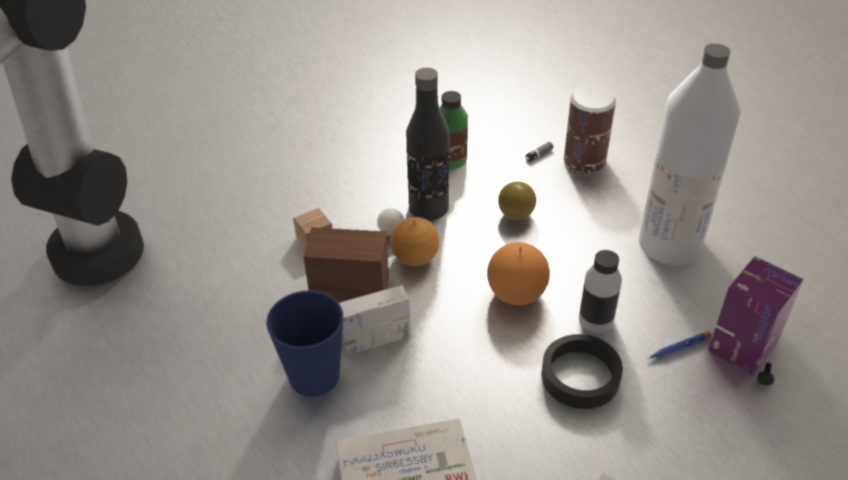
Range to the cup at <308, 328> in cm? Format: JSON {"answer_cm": 108.0}
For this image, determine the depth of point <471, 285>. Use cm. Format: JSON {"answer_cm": 119.6}
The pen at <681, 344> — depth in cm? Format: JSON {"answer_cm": 110.5}
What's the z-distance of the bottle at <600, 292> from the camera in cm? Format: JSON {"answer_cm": 108.3}
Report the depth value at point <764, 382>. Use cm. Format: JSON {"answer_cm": 106.7}
